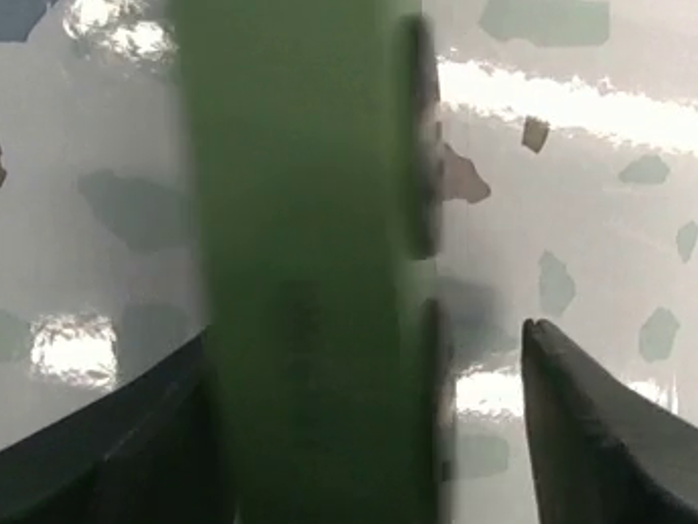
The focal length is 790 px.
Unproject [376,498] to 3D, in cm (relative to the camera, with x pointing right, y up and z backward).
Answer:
(0.4, -3.3, -11.4)

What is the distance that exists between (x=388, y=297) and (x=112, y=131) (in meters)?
0.066

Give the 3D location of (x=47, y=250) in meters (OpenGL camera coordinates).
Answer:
(-0.053, 0.002, -0.147)

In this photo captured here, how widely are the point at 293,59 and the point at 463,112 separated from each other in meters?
0.059

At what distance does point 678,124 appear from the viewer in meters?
0.152

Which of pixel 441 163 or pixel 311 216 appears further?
pixel 441 163

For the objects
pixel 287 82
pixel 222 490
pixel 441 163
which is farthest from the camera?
pixel 441 163

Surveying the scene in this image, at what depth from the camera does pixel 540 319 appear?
149 millimetres

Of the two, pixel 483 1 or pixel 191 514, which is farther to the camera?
pixel 483 1

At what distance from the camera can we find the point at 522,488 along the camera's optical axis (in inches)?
6.72

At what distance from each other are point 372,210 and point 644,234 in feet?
0.265

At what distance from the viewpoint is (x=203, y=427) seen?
115mm

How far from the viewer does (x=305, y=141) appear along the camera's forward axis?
98mm

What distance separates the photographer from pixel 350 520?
11.6cm

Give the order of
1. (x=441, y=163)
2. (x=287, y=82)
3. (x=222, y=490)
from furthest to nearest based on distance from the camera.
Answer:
(x=441, y=163), (x=222, y=490), (x=287, y=82)

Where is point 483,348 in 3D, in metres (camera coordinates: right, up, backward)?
(0.028, -0.017, -0.160)

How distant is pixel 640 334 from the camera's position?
0.163 meters

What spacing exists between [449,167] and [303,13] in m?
0.063

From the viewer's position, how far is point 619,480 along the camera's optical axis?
7.7 centimetres

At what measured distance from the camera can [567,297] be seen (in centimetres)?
15.9

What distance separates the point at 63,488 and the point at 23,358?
8.1cm

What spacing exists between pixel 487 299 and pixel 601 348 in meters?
0.028

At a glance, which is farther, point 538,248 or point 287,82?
point 538,248
